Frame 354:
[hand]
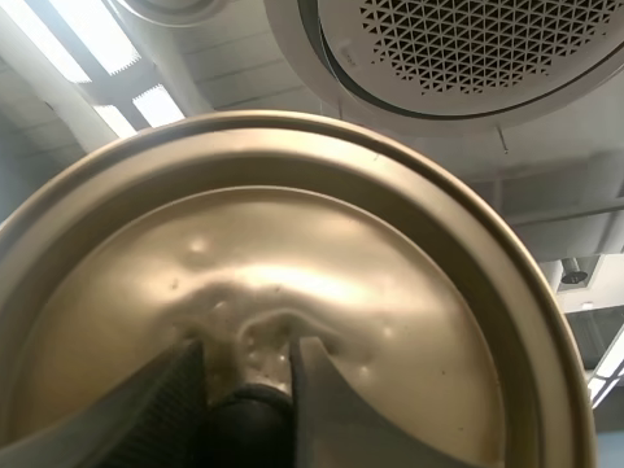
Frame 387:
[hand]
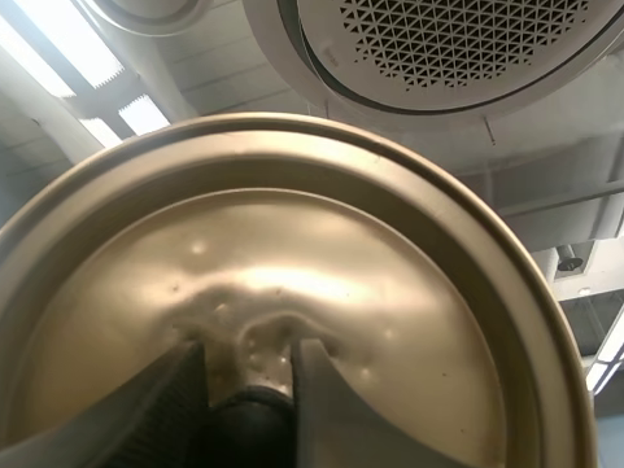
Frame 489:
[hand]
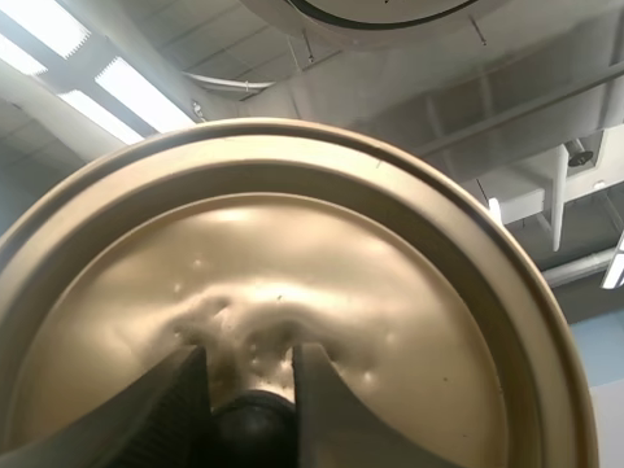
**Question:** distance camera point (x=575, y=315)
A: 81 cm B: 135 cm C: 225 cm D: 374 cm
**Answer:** D

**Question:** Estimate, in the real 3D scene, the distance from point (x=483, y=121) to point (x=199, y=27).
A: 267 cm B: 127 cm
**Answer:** B

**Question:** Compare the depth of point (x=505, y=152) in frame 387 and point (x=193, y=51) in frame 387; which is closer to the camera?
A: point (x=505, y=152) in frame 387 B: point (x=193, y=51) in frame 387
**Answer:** A

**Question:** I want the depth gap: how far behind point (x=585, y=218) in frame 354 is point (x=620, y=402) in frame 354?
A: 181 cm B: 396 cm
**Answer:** A

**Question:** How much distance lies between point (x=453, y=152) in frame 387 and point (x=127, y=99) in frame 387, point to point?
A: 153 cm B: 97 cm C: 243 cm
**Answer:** B

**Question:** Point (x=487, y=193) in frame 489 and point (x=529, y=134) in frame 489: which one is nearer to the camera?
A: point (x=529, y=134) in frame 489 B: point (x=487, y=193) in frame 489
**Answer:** A

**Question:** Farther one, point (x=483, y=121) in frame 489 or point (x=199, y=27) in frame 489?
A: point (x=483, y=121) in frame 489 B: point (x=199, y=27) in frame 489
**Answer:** B

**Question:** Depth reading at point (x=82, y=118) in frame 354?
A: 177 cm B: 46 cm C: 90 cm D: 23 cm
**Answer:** A

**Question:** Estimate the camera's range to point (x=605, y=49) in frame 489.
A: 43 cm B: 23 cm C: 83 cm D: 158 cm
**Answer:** D

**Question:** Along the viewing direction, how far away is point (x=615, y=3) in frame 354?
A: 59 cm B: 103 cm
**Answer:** B

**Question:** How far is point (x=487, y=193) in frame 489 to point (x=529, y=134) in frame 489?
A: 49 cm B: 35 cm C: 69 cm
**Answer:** C

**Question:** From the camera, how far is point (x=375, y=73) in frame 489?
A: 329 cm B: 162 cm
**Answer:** B

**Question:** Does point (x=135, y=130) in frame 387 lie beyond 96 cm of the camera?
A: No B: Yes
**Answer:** B

